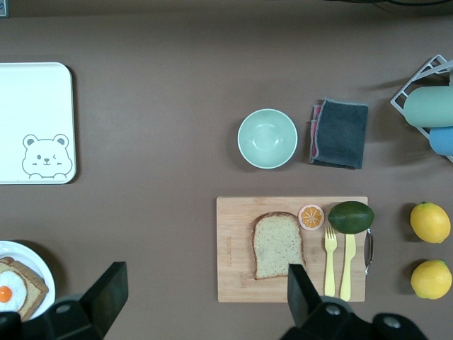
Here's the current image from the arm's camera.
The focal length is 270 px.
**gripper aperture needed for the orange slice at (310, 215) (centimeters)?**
I'd put it at 6 cm.

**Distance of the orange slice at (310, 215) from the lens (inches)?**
The depth is 23 in.

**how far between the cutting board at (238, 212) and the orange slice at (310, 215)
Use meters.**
roughly 0.16 m

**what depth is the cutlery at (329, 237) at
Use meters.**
Around 0.59 m.

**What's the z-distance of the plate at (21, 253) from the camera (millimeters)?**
About 607 mm from the camera.

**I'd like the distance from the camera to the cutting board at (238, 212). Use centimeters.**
Maybe 60 cm.

